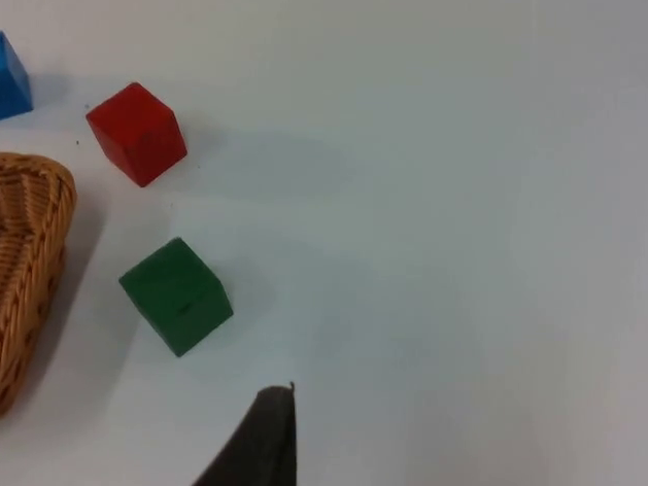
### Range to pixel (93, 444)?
39.8cm from the camera.

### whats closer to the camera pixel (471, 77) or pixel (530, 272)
That's pixel (530, 272).

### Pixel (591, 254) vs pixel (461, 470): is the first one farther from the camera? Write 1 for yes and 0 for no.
1

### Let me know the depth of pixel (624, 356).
41.6cm.

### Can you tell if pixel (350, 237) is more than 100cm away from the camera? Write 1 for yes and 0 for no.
0

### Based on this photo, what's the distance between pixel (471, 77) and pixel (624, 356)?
Around 26.9cm, point to point.

